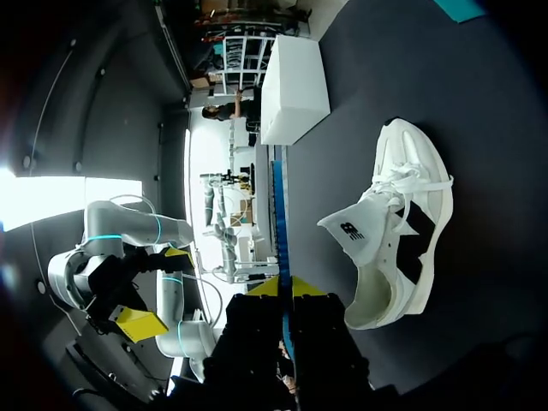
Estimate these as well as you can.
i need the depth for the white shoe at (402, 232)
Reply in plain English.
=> The range from the camera to the white shoe at (402, 232) is 16.5 centimeters.
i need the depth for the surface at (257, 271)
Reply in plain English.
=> The range from the camera to the surface at (257, 271) is 212.1 centimeters.
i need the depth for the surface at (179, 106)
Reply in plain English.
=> The range from the camera to the surface at (179, 106) is 384.8 centimeters.
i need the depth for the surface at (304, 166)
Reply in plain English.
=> The range from the camera to the surface at (304, 166) is 66.3 centimeters.
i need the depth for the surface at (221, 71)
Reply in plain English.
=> The range from the camera to the surface at (221, 71) is 284.6 centimeters.
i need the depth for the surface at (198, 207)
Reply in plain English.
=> The range from the camera to the surface at (198, 207) is 450.8 centimeters.
